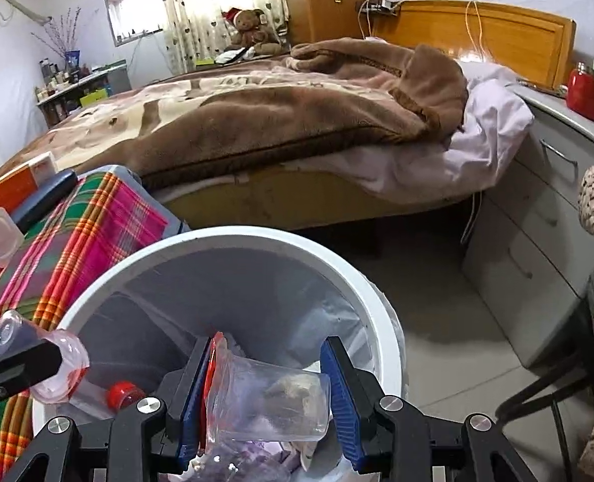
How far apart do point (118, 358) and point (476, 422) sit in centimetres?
26.3

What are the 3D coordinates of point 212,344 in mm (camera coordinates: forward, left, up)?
(105, 30, -37)

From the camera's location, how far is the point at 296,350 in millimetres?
245

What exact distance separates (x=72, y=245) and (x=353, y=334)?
292 millimetres

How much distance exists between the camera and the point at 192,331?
27.6cm

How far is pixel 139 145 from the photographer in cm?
57.9

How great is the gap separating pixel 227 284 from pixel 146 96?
141.8cm

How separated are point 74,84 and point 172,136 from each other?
2.146 m

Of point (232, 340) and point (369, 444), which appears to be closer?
point (369, 444)

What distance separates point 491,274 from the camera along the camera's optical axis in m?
0.705

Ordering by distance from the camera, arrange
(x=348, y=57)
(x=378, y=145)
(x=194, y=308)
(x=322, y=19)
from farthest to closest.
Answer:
1. (x=322, y=19)
2. (x=348, y=57)
3. (x=378, y=145)
4. (x=194, y=308)

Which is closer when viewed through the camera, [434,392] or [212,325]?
[212,325]

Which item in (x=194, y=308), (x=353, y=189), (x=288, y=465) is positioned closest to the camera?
(x=288, y=465)

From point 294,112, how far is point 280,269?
445 millimetres

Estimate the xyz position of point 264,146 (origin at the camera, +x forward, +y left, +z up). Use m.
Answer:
(0.583, 0.061, 0.185)

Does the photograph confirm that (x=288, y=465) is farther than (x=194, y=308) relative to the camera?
No

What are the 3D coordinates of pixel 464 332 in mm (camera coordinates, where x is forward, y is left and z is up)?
(690, -436, -221)

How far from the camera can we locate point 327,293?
216 mm

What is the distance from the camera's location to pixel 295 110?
58.7 centimetres

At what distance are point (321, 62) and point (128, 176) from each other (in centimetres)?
100.1

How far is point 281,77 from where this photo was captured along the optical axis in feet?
3.818

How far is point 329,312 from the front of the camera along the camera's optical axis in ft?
0.704

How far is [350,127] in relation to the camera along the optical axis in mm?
548
